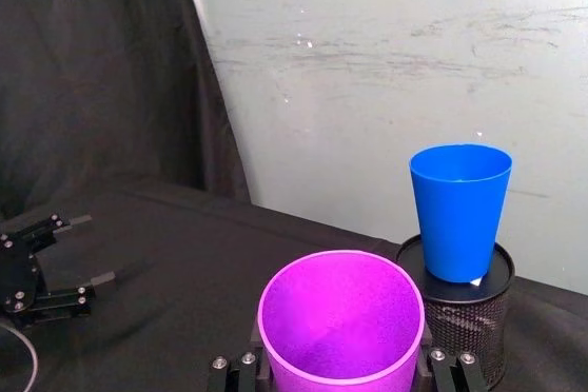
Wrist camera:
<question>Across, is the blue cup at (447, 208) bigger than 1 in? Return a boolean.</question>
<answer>True</answer>
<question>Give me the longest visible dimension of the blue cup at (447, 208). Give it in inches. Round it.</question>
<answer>close to 4 in</answer>
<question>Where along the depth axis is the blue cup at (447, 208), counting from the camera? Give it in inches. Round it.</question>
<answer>It's 10 in away.</answer>
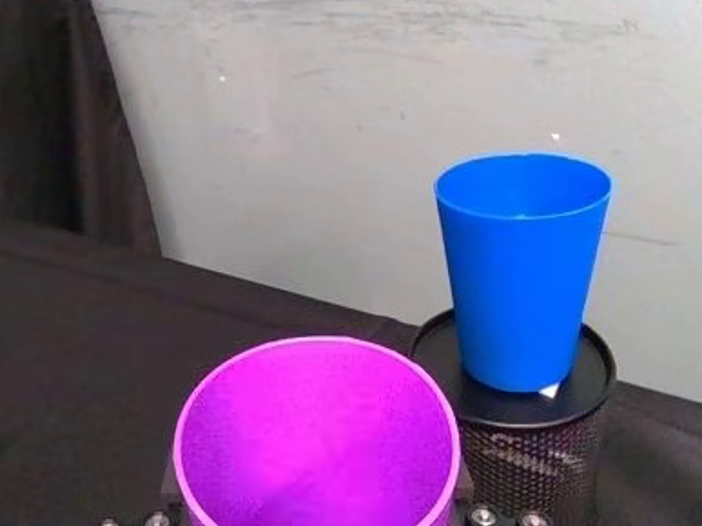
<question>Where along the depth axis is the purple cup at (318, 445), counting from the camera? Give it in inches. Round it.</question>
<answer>It's 7 in away.</answer>
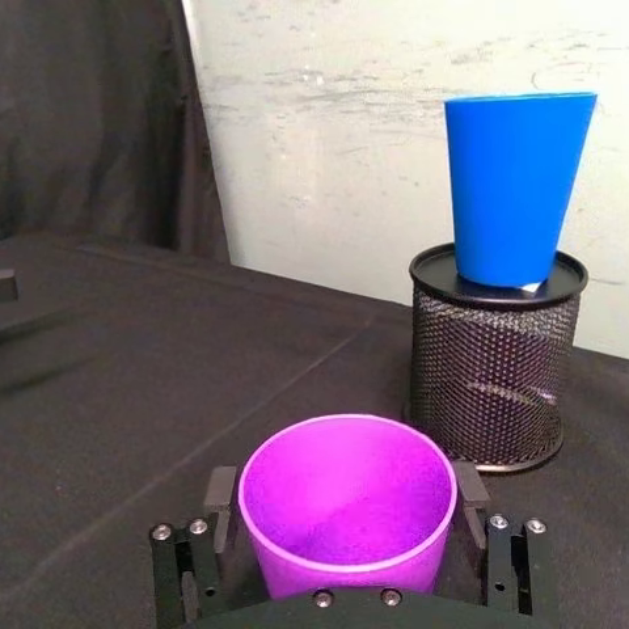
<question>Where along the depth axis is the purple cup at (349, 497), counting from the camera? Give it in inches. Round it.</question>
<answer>It's 7 in away.</answer>
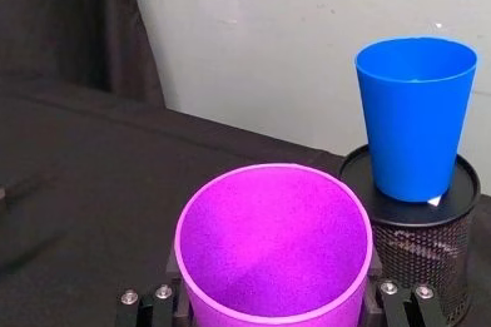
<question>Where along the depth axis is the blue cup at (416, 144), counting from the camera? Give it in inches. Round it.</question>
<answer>It's 10 in away.</answer>
